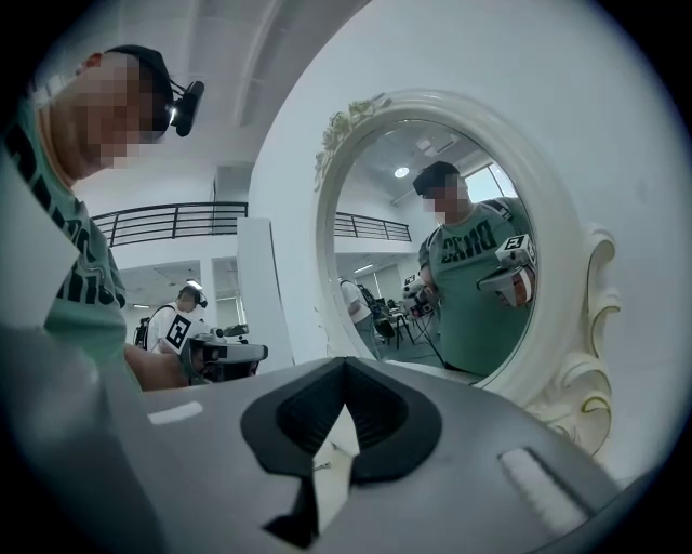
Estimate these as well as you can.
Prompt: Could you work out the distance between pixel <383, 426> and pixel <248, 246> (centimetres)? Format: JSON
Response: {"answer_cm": 122.3}

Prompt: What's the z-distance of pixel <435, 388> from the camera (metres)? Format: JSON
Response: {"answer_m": 0.064}

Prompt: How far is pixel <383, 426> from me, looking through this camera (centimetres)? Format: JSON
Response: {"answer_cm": 6.8}

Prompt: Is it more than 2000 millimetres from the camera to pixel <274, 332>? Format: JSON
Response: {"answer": false}

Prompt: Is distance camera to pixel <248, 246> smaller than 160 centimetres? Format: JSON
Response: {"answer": true}

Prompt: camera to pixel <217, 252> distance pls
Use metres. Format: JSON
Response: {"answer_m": 2.603}

